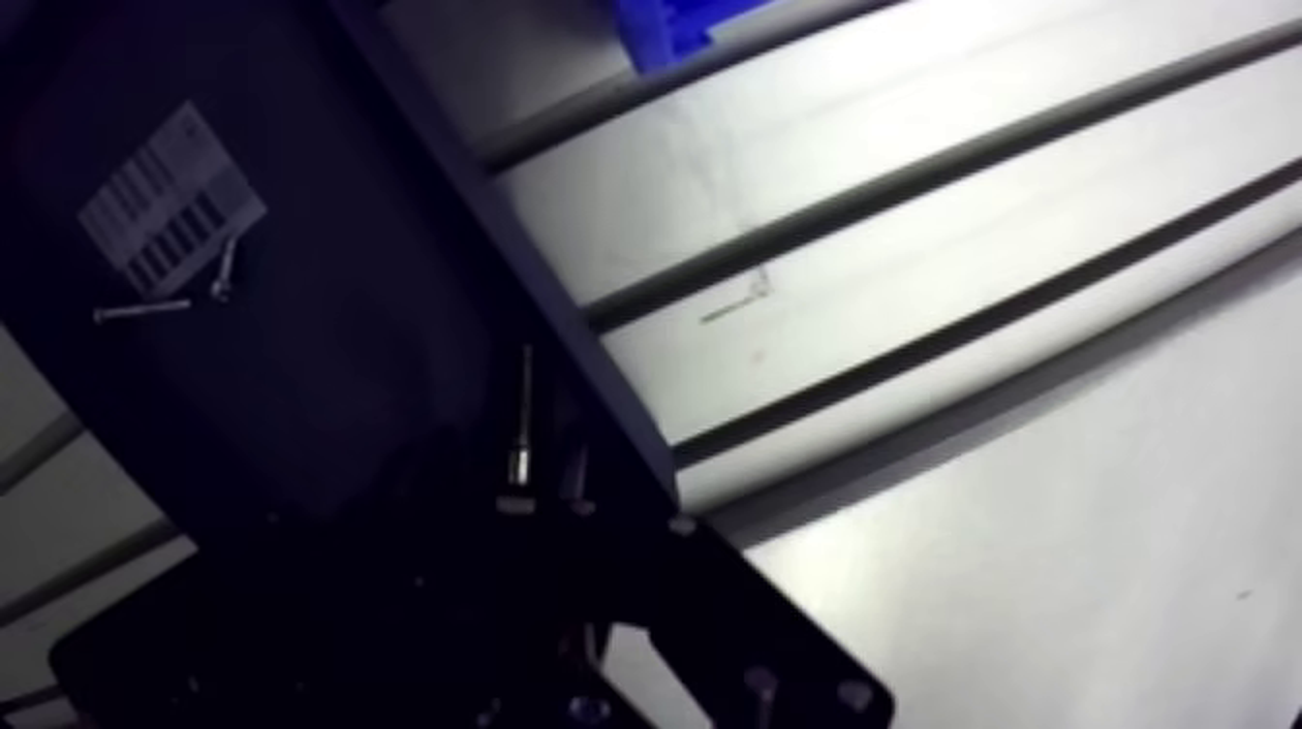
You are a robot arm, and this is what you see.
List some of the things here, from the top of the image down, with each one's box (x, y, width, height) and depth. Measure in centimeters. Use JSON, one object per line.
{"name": "silver metal screw", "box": [209, 237, 31, 65], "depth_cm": 16.3}
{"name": "silver metal screw", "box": [837, 681, 39, 32], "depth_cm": 9.1}

